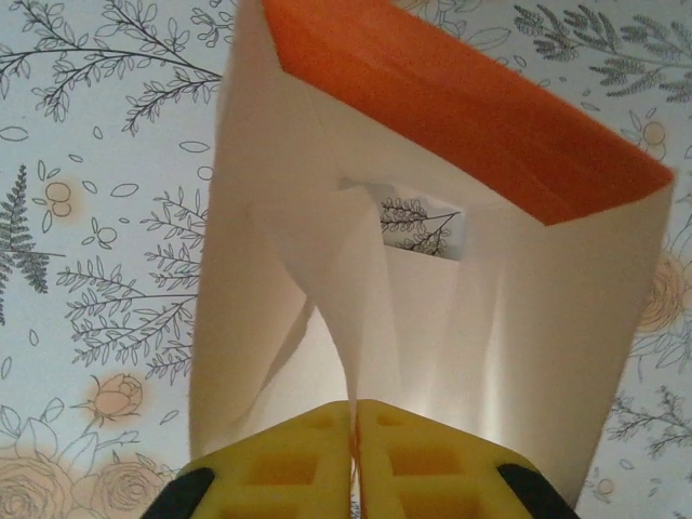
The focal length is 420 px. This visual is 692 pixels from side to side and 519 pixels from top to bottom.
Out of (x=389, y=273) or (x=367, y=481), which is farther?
(x=389, y=273)

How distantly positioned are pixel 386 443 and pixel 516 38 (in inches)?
7.10

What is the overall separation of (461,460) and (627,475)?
0.613ft

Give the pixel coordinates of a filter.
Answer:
(362, 314)

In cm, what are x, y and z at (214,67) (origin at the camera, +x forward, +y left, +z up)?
(16.7, 5.4, 7.6)

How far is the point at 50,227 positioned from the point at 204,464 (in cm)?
14.3

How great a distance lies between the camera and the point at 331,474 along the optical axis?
62mm

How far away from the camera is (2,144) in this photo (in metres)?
0.16

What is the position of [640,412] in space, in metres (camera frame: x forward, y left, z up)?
(0.196, -0.137, -0.072)

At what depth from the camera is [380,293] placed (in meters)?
0.17

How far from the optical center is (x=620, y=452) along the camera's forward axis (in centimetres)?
19.6

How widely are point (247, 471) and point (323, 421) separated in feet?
0.06

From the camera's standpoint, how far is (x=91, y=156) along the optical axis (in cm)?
16.3

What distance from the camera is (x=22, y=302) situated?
16.3cm

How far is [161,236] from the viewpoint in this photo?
0.17 meters

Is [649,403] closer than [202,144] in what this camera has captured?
No

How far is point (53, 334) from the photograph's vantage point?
6.48 inches
